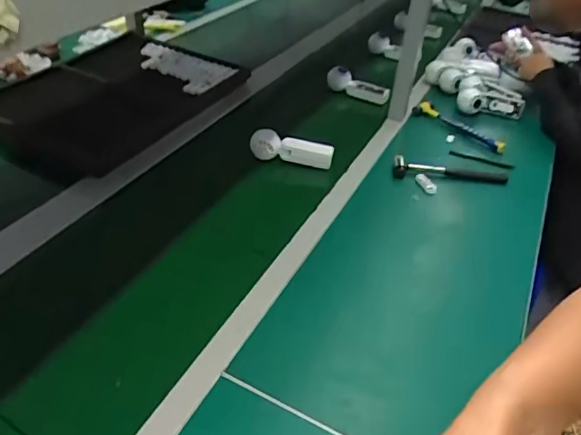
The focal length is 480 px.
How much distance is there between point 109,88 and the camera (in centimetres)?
126.1

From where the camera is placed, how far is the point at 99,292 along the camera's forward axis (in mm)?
1122

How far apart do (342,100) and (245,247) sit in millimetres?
712

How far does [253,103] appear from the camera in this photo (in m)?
1.328

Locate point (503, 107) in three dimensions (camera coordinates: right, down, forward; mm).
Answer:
(567, -293, 1261)

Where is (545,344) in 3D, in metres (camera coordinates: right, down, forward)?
(0.172, 0.086, 0.321)

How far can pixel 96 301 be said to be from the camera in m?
1.128

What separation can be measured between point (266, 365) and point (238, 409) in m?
0.071

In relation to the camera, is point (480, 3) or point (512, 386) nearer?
point (512, 386)

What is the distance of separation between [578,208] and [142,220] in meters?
1.041

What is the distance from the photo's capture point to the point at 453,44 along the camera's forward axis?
1.527m

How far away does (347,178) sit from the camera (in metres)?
0.938

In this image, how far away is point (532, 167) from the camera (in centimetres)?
108.8

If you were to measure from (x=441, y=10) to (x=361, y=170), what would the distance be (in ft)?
5.091

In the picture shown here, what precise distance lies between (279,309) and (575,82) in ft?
3.398

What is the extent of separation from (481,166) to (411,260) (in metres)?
0.348

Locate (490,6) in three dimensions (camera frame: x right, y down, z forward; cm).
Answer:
(93.0, -98.0, 220.9)

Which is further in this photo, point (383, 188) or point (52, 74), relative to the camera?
point (52, 74)

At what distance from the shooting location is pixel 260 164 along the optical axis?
1005mm

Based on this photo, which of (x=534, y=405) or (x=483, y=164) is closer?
(x=534, y=405)

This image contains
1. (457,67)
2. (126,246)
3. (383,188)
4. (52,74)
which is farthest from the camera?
(457,67)

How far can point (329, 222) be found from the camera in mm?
865

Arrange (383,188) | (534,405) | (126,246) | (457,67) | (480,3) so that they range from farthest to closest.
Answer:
(480,3) → (457,67) → (126,246) → (383,188) → (534,405)
